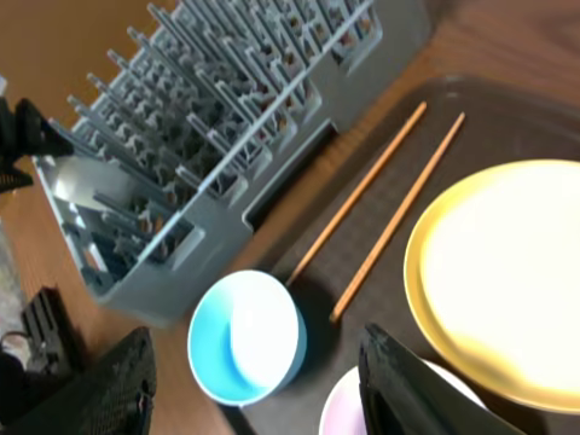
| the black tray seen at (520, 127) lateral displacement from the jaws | 24.3 cm right |
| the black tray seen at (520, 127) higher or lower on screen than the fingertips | higher |
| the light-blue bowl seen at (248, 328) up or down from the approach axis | down |
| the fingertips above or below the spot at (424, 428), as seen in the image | above |
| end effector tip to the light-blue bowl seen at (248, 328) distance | 32.2 cm |
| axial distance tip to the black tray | 28.3 cm |
